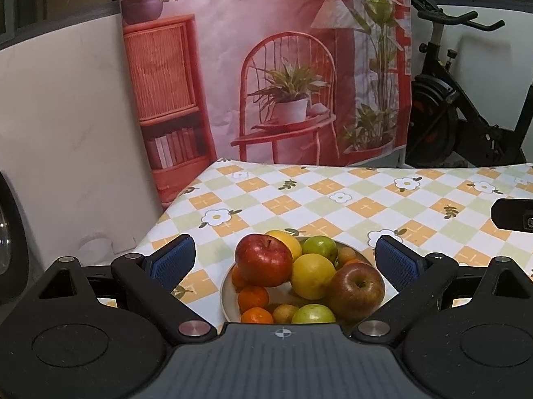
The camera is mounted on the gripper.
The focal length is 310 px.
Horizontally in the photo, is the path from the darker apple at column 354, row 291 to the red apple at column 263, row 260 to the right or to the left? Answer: Left.
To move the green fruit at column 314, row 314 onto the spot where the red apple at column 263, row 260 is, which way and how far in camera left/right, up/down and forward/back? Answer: 5.3cm left, 4.6cm up, 4.4cm forward.
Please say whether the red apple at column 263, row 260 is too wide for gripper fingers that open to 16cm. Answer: No.
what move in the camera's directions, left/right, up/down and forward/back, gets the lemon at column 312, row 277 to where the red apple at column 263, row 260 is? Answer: 5.5cm left, 2.1cm up, 0.2cm back.
